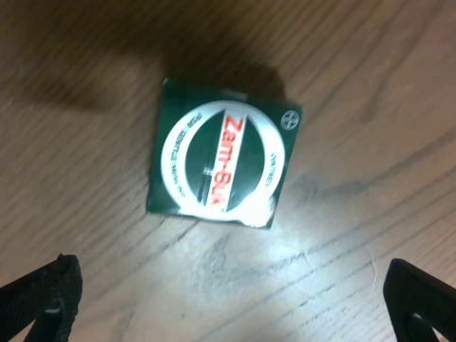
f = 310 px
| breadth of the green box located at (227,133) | 0.060 m |
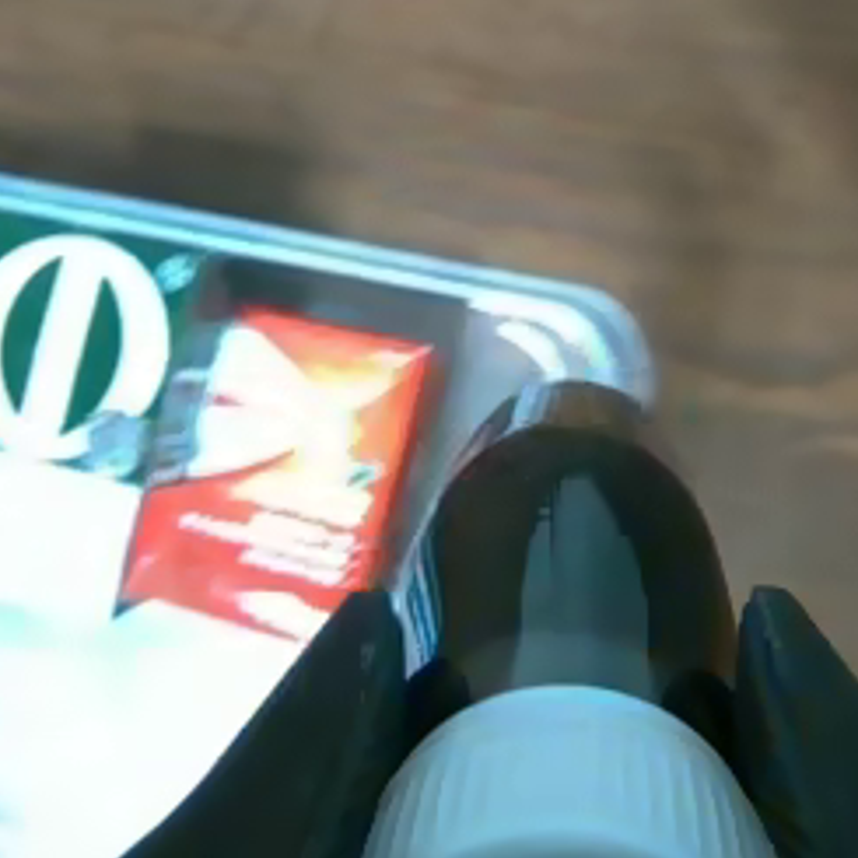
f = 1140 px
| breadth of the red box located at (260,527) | 0.058 m |
